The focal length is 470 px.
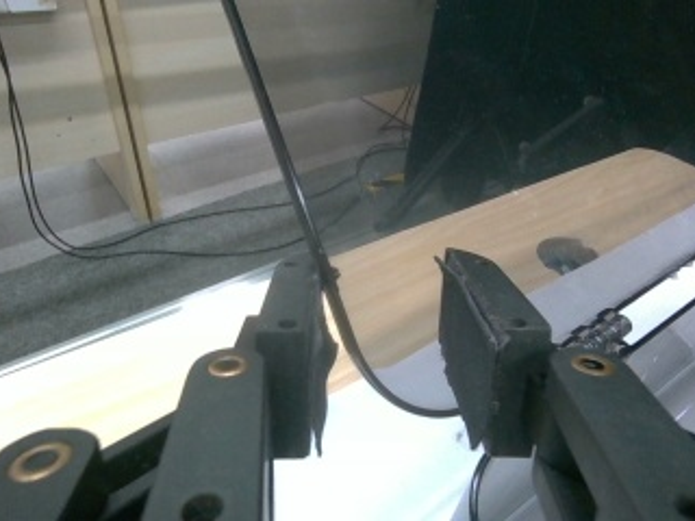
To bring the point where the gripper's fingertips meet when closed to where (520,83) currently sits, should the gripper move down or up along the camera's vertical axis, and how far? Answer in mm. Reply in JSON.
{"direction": "up", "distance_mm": 72}

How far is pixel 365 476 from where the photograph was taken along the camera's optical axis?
18.9cm

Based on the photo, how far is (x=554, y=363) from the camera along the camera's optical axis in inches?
2.82

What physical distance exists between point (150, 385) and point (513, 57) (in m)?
0.220

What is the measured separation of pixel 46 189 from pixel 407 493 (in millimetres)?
1603

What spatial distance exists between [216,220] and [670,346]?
51.99 inches

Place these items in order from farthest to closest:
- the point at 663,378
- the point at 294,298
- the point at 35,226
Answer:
the point at 35,226, the point at 663,378, the point at 294,298

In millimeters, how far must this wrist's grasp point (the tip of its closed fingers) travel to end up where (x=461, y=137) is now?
71

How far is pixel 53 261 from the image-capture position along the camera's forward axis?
1.218m

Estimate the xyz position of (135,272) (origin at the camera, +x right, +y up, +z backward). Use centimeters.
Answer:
(-55.6, -3.2, -122.2)

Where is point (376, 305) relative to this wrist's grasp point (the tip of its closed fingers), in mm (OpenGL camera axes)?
(0, -4, -5)

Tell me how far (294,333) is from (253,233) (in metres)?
1.346

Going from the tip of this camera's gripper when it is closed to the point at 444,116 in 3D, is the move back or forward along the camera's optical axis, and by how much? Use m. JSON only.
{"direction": "forward", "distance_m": 0.038}

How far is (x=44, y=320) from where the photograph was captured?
107.4cm

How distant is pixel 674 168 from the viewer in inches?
8.04

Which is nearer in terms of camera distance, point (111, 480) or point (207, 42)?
point (111, 480)

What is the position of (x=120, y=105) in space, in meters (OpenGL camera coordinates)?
(-0.555, 0.379, -1.135)

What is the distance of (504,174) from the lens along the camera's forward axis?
0.549 feet

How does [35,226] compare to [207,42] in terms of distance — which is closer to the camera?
[207,42]

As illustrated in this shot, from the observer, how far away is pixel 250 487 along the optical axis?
50 millimetres

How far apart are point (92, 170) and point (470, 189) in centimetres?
165.9

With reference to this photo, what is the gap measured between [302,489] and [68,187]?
1566 mm

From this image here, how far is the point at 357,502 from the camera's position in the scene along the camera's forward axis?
0.593ft

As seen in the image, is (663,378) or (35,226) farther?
(35,226)

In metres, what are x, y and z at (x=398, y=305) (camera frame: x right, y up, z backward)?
(0.013, -0.012, -0.123)

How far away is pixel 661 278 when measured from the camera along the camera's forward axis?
145 millimetres

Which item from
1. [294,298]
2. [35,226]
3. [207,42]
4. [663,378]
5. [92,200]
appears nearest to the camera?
[294,298]
